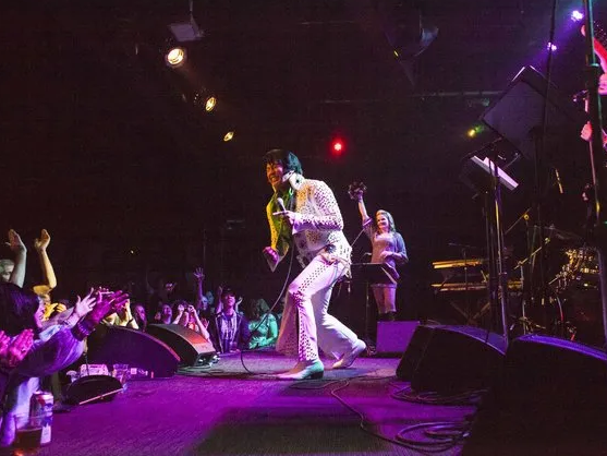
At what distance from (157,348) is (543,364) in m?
3.91

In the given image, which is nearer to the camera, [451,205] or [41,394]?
[41,394]

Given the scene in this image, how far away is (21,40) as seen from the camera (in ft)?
20.8

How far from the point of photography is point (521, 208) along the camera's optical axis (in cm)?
1169

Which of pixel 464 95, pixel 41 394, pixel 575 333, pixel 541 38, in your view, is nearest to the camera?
pixel 41 394

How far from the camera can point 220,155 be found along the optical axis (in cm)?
1190

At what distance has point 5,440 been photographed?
234 cm

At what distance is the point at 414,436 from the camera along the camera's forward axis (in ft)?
7.45

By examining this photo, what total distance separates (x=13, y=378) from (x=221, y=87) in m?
7.30

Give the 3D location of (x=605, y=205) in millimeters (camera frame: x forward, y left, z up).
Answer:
(1808, -1079, 80)

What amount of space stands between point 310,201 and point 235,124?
7.00 meters

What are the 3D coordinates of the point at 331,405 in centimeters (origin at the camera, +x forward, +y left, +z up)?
(309, -17, -108)

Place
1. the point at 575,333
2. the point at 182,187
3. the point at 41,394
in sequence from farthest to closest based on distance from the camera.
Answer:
the point at 182,187 > the point at 575,333 > the point at 41,394

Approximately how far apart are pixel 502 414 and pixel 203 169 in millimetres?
10386

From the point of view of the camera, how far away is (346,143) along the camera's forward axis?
12.1 m

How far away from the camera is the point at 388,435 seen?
7.58 ft

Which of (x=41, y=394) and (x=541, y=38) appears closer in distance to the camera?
(x=41, y=394)

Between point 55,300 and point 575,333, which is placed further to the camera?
point 55,300

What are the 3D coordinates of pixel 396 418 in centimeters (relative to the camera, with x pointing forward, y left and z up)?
(268, -49, -100)

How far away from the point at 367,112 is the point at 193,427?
358 inches

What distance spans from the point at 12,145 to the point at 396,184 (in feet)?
27.6

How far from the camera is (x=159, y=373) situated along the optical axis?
4.97 metres

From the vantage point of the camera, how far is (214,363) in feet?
20.8
